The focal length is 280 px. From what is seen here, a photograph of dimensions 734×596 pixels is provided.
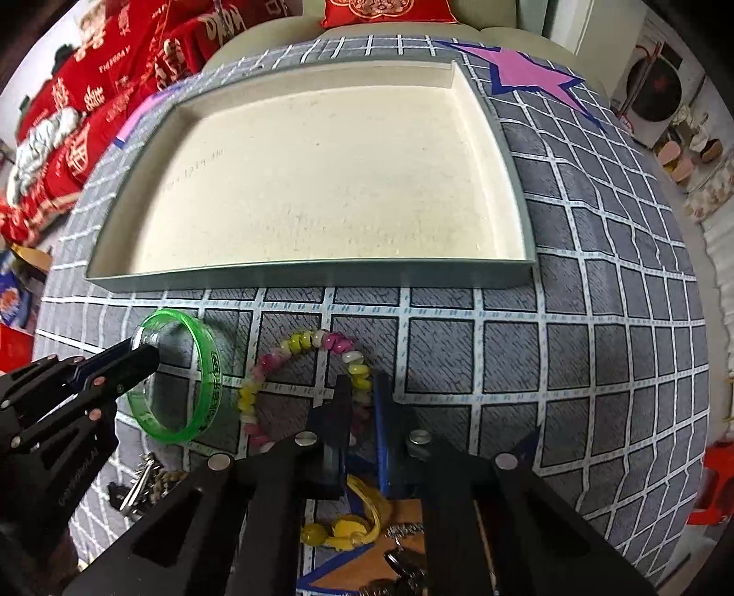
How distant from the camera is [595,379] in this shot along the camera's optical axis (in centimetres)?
11.9

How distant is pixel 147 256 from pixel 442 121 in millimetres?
250

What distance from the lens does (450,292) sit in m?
0.141

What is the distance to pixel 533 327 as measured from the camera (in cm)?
13.2

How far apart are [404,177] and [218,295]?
136 mm

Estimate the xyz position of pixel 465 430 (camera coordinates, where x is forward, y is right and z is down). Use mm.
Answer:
(122, 52, 57)

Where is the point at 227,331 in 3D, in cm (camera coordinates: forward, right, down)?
(14.7, -7.4, 1.0)

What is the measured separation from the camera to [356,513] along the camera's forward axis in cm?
11.6

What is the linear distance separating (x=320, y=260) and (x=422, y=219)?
0.235 ft

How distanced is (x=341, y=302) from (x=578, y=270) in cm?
14.8

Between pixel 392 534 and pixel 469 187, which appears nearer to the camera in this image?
pixel 392 534

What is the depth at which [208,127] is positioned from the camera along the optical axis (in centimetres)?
20.6

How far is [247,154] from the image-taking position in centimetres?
18.2

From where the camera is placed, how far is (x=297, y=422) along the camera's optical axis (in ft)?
0.430

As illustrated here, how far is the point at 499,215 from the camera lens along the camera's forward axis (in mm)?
138

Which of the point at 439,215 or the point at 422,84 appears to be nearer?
the point at 439,215

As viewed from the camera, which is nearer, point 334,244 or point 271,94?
point 334,244

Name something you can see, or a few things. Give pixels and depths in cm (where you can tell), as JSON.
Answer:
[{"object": "shallow cream-lined tray", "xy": [320, 277], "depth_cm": 13.2}, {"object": "yellow bracelet", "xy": [348, 527]}]
